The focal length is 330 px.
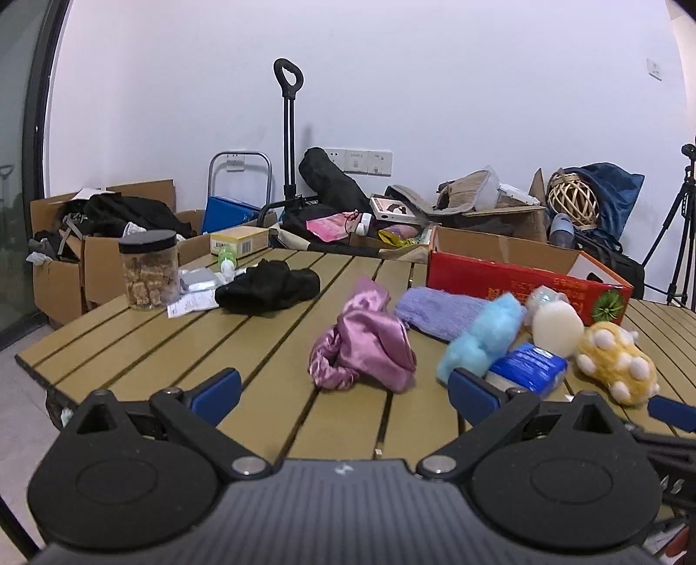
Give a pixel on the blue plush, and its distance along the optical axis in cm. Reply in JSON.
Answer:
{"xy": [483, 332], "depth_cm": 23.7}

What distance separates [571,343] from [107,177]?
206.6 centimetres

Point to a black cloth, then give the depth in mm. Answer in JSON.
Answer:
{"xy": [267, 288], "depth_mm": 387}

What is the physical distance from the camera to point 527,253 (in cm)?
59.4

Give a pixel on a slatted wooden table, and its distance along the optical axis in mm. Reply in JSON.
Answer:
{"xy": [144, 339], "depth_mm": 312}

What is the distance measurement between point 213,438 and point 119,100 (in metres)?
1.982

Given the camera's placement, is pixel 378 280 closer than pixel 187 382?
No

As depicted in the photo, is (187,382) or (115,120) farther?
(115,120)

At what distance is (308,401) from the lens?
0.823 feet

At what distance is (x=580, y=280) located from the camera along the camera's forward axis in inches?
14.71

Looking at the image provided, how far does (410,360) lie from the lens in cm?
25.2

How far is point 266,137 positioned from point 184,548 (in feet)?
4.465

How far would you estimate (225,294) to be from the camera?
0.372 meters

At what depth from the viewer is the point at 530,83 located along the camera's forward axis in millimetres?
884

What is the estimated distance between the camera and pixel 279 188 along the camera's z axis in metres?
1.228

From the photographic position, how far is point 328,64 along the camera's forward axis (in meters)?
1.035

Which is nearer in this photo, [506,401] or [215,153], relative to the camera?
[506,401]

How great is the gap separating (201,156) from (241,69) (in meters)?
0.431

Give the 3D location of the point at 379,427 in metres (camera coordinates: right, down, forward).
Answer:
(0.024, 0.101, 0.226)

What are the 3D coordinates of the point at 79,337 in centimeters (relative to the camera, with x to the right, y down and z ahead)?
(-32.8, 5.8, 29.7)

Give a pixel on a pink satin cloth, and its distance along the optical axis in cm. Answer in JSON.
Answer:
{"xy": [365, 343], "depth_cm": 26.0}
